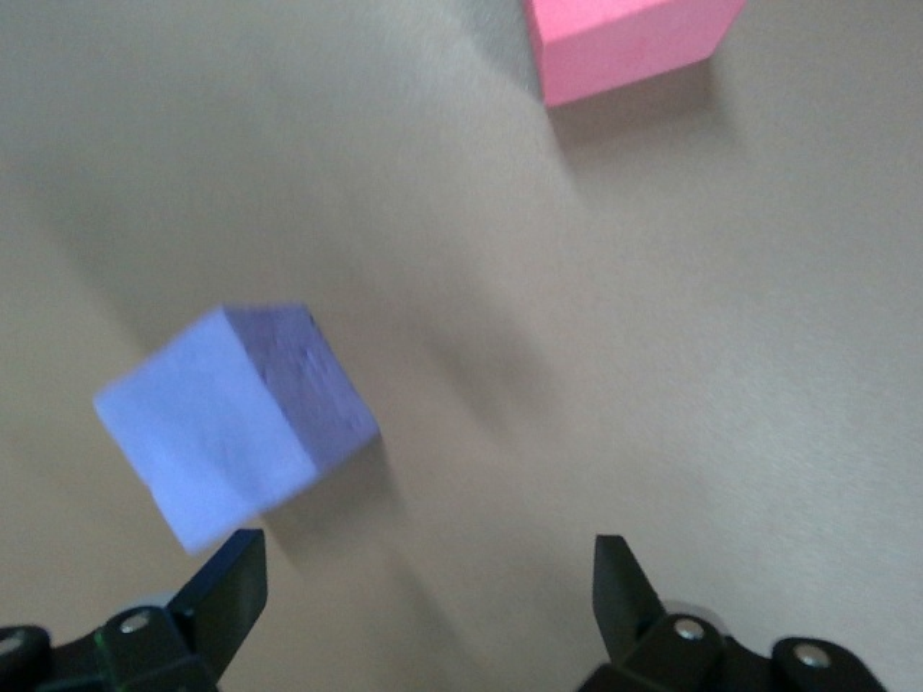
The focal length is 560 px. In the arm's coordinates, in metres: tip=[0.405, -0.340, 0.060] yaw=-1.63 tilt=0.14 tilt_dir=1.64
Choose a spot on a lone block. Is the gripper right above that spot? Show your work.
Lone block: pixel (238, 427)
Spot straight below the gripper: (463, 486)
Gap right in the image ≈ -0.063 m
Gap up in the image ≈ 0.037 m
Image right, in the arm's axes = (cos(yaw), sin(yaw)) = (cos(-1.63), sin(-1.63)) = (-0.059, -0.998)
Image up, in the arm's axes = (-sin(yaw), cos(yaw)) = (0.998, -0.059)
Move = gap right * image right + gap up * image up = -0.063 * (-0.059, -0.998) + 0.037 * (0.998, -0.059) = (0.041, 0.061) m
New position = tip + move = (0.405, -0.340) + (0.041, 0.061) = (0.446, -0.279) m
Distance to move = sqrt(0.041^2 + 0.061^2) = 0.073 m
Lined up (within 0.02 m)? 0.073 >= 0.02, so no
